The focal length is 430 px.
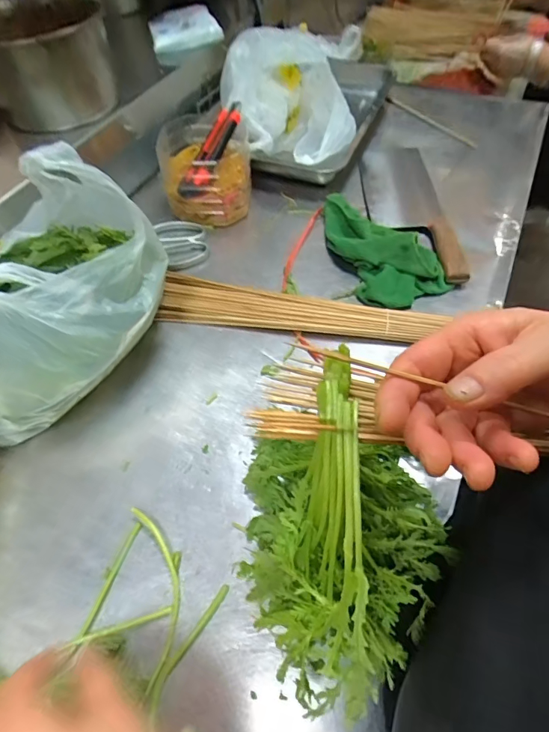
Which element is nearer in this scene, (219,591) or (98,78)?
(219,591)

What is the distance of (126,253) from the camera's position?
43.2cm

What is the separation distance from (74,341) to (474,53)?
1041 millimetres

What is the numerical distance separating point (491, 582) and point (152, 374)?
1.338 ft

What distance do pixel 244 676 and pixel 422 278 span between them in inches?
18.19

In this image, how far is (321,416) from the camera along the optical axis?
0.229 meters

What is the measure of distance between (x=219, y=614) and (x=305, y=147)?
0.735m

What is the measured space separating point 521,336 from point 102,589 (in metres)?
0.383

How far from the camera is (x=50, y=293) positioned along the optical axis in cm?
39.3

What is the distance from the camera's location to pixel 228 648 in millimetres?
341

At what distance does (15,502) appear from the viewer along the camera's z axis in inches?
16.69

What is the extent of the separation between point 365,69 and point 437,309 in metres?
0.606

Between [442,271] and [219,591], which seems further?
[442,271]

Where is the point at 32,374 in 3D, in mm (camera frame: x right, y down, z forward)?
(-224, 8, 394)

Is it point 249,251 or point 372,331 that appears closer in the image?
point 372,331

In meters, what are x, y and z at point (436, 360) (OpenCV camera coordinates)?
(0.080, -0.003, 0.209)

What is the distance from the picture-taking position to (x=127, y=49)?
1.004 metres

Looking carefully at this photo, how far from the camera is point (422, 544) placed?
0.317m

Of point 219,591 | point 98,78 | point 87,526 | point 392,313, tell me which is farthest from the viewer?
point 98,78

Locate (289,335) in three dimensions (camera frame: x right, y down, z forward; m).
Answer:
(0.019, -0.038, 0.537)

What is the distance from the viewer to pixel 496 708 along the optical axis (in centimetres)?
18.0

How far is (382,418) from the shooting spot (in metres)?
0.197

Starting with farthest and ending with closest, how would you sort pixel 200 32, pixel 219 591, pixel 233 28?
pixel 233 28 → pixel 200 32 → pixel 219 591
